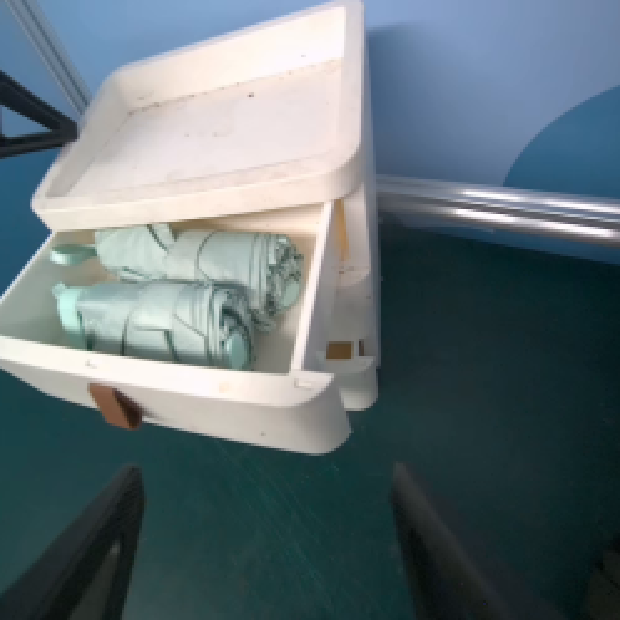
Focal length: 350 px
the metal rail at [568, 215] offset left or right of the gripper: 30.9 cm right
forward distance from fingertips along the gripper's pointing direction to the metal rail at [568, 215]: 29.2 cm
